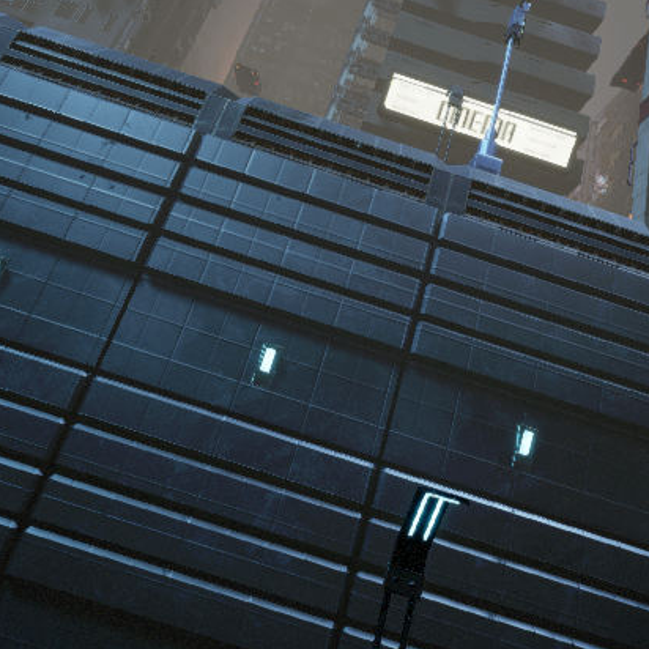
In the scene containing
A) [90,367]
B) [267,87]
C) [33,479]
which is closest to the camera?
[33,479]

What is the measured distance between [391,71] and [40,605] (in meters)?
26.4

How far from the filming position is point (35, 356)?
32.9 feet

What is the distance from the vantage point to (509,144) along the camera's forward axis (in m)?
26.0

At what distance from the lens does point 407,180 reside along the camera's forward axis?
1235 centimetres

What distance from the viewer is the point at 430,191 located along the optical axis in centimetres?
1234

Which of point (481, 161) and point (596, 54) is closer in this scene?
point (481, 161)

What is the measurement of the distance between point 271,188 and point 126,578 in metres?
8.28

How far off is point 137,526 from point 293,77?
5906 centimetres

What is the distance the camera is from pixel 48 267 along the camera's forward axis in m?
10.6

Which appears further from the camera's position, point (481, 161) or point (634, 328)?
point (481, 161)

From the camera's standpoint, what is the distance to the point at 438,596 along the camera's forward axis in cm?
987

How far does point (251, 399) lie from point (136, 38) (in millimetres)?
30025

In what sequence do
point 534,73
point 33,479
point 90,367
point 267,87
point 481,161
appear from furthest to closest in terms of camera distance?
point 267,87, point 534,73, point 481,161, point 90,367, point 33,479

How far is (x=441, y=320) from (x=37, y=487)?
8611 mm

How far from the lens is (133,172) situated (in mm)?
11107

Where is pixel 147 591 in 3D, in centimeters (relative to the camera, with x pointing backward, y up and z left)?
(-927, -465, 312)

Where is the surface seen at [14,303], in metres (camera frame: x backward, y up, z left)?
(-10.36, 0.48, 6.37)

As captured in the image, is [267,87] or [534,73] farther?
[267,87]

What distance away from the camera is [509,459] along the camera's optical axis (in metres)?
10.8

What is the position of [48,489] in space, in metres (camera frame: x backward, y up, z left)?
(-9.46, -2.96, 5.04)

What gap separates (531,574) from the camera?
1008cm

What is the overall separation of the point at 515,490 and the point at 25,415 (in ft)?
32.0
